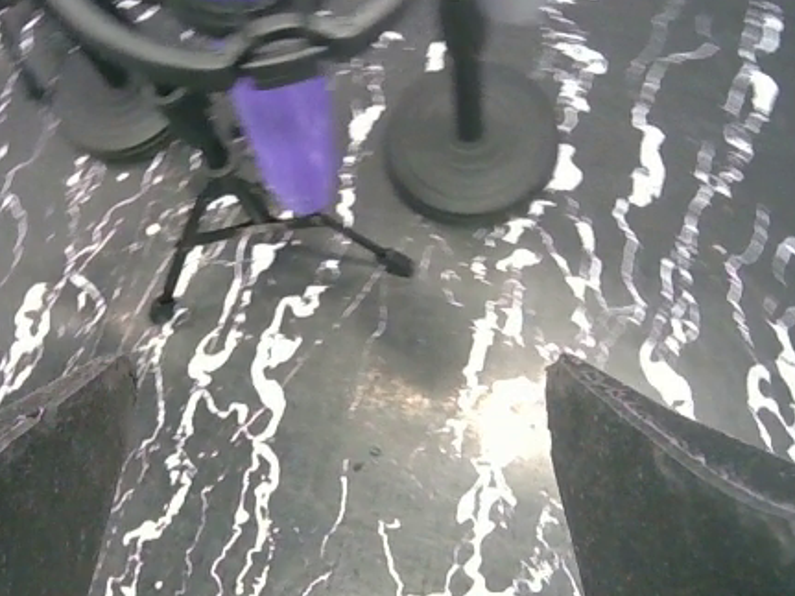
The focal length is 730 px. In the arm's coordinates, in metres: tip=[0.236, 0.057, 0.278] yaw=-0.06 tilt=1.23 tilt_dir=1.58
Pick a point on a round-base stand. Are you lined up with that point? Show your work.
Round-base stand: at (450, 179)
Where the gripper would land if it went straight down: (434, 481)
Offset right in the image ≈ 0.019 m
Offset up in the image ≈ 0.172 m
Image right, in the arm's axes = (cos(yaw), sin(yaw)) = (cos(-0.06), sin(-0.06)) = (0.998, -0.060)
Image up, in the arm's axes = (-sin(yaw), cos(yaw)) = (0.060, 0.998)
Move = offset right × image right + offset up × image up = 0.019 × (0.998, -0.060) + 0.172 × (0.060, 0.998) = (0.029, 0.171) m
Target = tip + move = (0.236, 0.057) + (0.029, 0.171) = (0.265, 0.228) m
Length of the move = √(0.029² + 0.171²) = 0.173 m
Lined up (within 0.02 m)? 0.173 ≥ 0.02, so no
